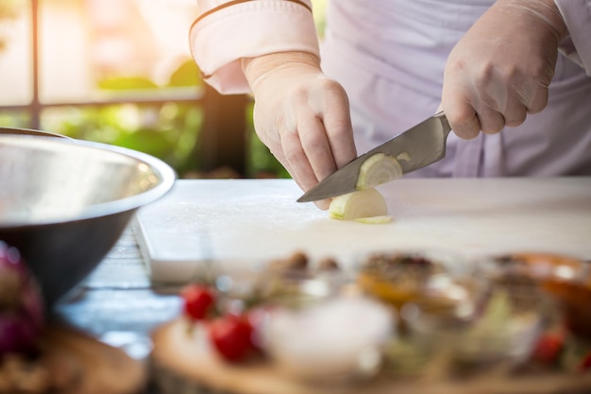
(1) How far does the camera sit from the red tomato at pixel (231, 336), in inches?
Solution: ~38.4 in
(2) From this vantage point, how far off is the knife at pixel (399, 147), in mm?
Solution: ~1475 mm
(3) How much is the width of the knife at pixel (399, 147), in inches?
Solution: ~1.5 in
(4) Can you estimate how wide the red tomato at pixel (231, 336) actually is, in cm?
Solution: ~3.1 cm
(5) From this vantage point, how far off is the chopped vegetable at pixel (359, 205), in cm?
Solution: ~143.6 cm
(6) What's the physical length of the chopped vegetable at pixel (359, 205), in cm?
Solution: ~6.1 cm
